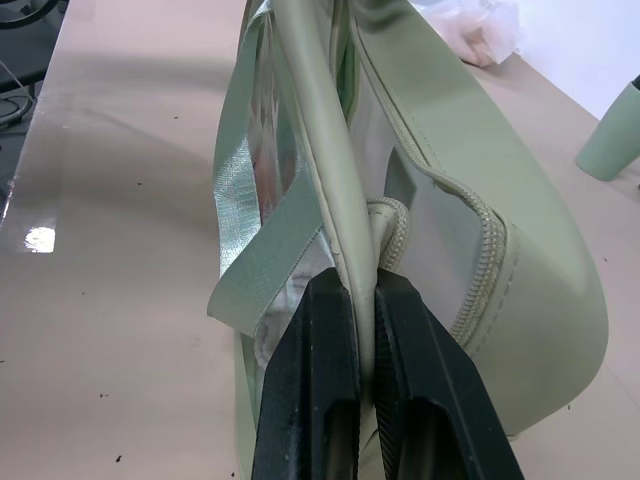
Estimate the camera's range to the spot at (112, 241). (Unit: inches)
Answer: around 9.5 inches
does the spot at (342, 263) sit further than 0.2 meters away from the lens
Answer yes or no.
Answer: no
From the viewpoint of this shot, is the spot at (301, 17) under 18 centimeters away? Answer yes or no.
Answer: yes
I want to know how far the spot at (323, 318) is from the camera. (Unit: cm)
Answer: around 7.0 centimeters
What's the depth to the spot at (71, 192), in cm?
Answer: around 26.1 centimeters
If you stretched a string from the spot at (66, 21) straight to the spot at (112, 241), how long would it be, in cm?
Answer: around 32.2 centimeters
